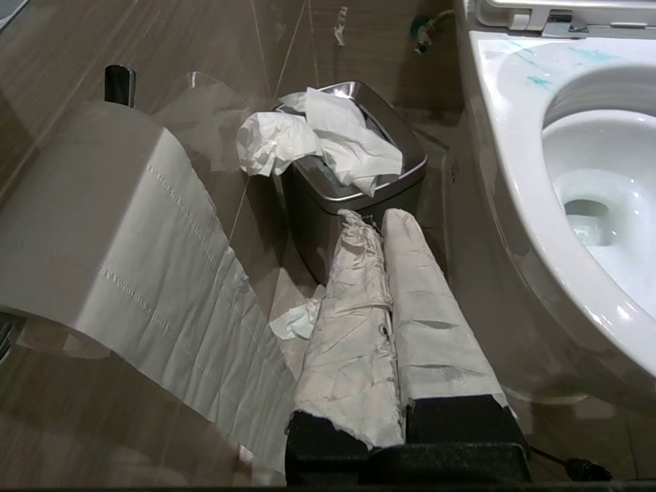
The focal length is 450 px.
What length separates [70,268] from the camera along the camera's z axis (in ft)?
0.556

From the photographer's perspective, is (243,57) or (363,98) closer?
(243,57)

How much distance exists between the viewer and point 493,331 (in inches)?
26.73

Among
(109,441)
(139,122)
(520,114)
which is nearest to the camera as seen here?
(139,122)

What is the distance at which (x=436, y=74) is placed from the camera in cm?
105.5

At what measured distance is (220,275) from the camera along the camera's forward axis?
11.33 inches

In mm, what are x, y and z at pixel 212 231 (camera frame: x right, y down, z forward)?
(-69, -8, 265)

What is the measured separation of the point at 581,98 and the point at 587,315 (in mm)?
327

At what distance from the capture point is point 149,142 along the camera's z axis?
205mm

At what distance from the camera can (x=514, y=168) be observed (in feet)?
1.462

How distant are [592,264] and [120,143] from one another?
0.378 metres

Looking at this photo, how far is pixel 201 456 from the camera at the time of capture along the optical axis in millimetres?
546

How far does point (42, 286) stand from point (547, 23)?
608 millimetres

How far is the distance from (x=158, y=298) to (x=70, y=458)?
18.3 cm

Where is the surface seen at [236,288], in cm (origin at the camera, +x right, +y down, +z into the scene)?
(-6.6, 3.1, 31.9)

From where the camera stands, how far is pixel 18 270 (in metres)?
0.163

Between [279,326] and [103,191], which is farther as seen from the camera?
[279,326]

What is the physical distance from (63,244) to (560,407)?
30.55 inches

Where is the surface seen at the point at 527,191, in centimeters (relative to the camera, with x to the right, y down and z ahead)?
(19.5, -5.3, 43.0)

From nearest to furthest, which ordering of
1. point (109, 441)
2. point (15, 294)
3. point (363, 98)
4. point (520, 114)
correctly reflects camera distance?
point (15, 294)
point (109, 441)
point (520, 114)
point (363, 98)

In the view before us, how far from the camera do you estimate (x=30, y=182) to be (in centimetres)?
18.3

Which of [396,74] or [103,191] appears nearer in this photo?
[103,191]
